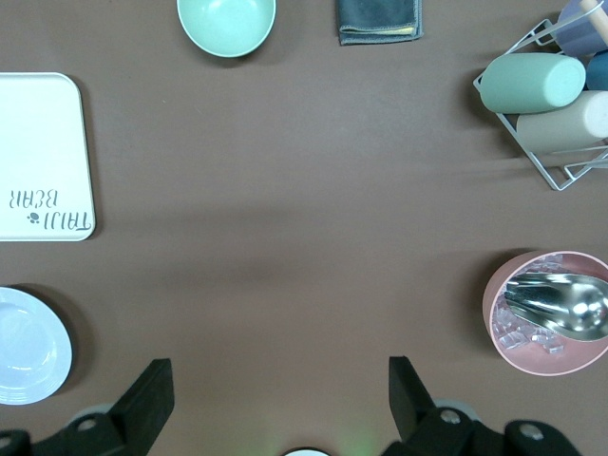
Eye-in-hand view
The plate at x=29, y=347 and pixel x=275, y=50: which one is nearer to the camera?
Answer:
Pixel x=275, y=50
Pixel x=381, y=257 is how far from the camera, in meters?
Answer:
0.621 m
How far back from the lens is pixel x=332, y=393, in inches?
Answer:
26.5 in
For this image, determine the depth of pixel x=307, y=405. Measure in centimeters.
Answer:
67.7 cm
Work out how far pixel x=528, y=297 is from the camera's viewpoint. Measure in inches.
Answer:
22.8 in
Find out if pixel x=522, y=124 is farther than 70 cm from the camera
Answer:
No
